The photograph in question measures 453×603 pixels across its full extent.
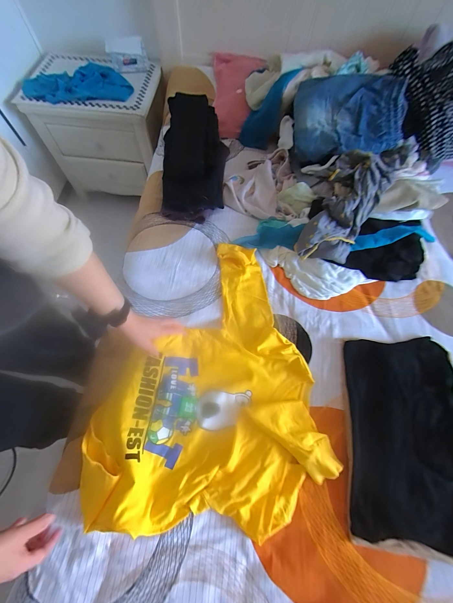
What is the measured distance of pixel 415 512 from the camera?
45.8 cm

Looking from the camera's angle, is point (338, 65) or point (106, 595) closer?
point (106, 595)

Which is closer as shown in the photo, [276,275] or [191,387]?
[191,387]

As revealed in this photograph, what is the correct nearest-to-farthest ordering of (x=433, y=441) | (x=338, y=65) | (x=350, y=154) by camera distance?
(x=433, y=441), (x=350, y=154), (x=338, y=65)

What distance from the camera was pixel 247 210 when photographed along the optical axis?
78.8 cm

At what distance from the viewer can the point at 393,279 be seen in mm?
704

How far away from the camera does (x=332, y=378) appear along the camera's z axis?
577mm

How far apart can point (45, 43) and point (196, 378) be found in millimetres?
1370

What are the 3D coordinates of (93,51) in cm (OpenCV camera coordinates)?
(-51.6, -96.7, 91.4)

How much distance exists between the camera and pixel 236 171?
881 millimetres

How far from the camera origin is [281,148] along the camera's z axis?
2.670ft

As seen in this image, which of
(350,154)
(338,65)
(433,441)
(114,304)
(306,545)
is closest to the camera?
(114,304)

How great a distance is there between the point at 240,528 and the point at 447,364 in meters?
0.59

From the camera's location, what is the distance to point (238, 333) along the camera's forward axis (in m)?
0.61

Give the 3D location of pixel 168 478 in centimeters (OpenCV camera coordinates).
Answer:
(-11.4, 34.9, 46.7)

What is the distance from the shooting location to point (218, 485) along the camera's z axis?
47.0 cm

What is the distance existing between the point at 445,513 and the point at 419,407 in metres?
0.18

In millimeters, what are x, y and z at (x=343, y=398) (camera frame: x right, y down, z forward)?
(276, 228, 556)

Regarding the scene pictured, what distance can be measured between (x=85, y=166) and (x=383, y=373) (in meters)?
1.43

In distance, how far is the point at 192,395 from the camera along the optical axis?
1.778 feet

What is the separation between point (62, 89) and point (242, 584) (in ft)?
4.88

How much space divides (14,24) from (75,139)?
1.191 feet

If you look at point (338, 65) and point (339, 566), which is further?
point (338, 65)
